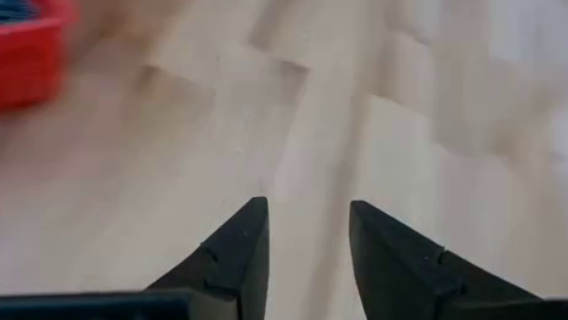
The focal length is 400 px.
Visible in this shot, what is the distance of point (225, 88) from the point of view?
9.18 inches

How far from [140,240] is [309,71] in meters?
0.15

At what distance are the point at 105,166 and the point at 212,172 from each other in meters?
0.05

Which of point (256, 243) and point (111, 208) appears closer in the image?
point (256, 243)

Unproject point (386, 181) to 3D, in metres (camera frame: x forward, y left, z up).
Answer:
(0.229, -0.059, -0.012)

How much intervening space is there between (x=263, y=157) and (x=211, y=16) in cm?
11.0

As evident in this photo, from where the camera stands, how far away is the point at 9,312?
1.38 inches

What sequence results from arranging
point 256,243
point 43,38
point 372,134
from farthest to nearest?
1. point 372,134
2. point 43,38
3. point 256,243

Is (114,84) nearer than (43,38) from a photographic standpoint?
No

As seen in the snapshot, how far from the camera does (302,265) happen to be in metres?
0.19

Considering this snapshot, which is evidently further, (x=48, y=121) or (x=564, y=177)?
(x=564, y=177)

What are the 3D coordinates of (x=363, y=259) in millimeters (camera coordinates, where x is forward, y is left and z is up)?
(96, -19, -24)

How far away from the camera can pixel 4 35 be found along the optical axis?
5.83 inches

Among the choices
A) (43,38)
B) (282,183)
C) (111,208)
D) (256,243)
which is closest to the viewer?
(256,243)

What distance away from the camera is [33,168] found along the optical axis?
0.18m

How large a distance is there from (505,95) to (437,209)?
0.13 m

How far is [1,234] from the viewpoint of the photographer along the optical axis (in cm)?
16.7

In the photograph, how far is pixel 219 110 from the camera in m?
0.23

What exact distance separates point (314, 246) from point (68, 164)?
0.416 feet

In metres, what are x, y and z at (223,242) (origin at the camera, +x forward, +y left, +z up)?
(0.079, 0.012, -0.016)

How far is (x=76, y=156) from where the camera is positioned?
0.19m

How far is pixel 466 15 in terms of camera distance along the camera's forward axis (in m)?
0.34

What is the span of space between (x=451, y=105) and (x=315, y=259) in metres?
0.15
